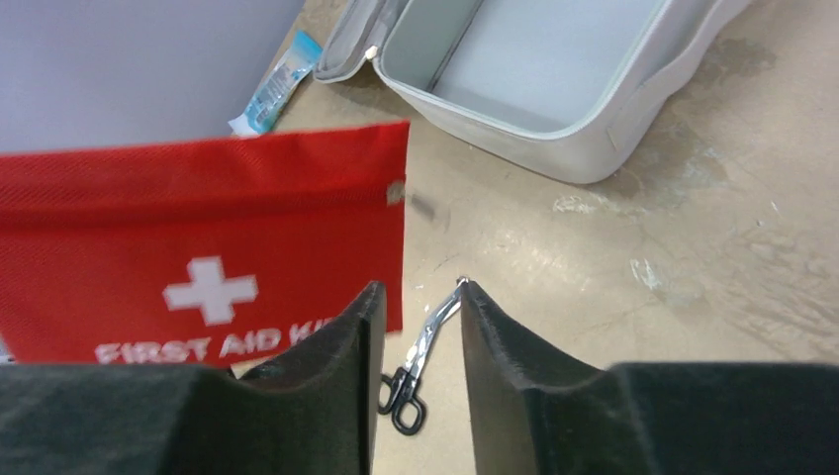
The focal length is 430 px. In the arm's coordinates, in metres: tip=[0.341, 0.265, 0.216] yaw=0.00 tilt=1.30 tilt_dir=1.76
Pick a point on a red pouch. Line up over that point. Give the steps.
Red pouch: pixel (190, 249)
Spot straight below the gripper: (586, 344)
Offset right in the picture ~ -0.094 m
Offset up in the picture ~ 0.022 m
Picture right, in the arm's axes = (cos(yaw), sin(yaw)) = (cos(0.00), sin(0.00)) = (1.000, 0.000)
Picture up, in the arm's axes = (-sin(yaw), cos(yaw)) = (0.000, 1.000)
Move = offset right * picture right + offset up * picture up = -0.094 * (1.000, 0.000) + 0.022 * (0.000, 1.000) = (-0.094, 0.022) m
Goal = tip + move = (0.341, 0.265) + (-0.094, 0.022) = (0.247, 0.287) m
Distance to move = sqrt((-0.094)**2 + 0.022**2) = 0.097 m
Lined up already (within 0.02 m)? 0.097 >= 0.02, so no
